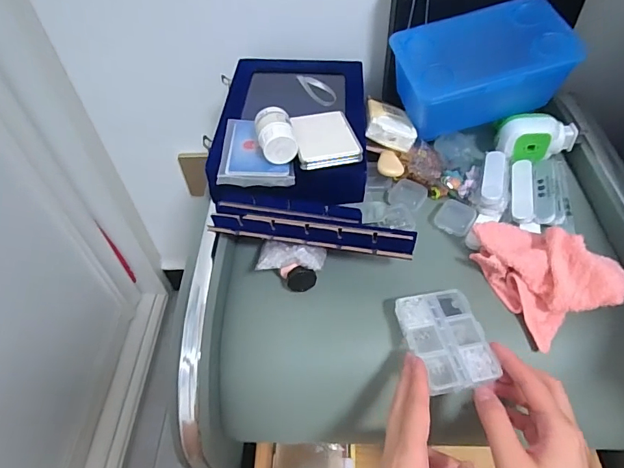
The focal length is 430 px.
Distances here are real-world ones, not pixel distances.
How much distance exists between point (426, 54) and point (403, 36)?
30 millimetres

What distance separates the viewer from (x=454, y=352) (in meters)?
0.34

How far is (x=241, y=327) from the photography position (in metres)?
0.39

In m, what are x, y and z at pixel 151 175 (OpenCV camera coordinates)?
(-0.272, -0.100, 0.728)

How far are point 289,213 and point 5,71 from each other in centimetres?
41.1

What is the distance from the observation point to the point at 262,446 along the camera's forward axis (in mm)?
430

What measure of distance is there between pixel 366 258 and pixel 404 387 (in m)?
0.14

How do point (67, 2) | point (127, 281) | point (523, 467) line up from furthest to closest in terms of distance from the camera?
point (127, 281), point (67, 2), point (523, 467)

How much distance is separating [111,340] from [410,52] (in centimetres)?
70.8

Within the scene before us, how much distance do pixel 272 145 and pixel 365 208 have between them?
109 mm

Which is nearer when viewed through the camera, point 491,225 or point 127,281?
point 491,225

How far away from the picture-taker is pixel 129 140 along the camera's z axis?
0.68 metres

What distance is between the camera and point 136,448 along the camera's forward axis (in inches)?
29.17

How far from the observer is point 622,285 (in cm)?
34.5

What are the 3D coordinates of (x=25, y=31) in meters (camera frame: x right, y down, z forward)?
(-0.339, -0.239, 0.509)

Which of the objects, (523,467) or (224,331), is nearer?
(523,467)

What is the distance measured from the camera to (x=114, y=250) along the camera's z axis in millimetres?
773

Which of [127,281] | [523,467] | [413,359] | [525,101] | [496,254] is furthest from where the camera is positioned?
[127,281]

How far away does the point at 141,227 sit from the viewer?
2.523 feet

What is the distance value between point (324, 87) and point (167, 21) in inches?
10.74

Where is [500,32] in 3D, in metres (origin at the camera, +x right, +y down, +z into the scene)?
(0.186, -0.199, 0.423)

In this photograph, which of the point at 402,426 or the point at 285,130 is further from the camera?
the point at 285,130

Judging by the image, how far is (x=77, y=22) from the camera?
0.55 m
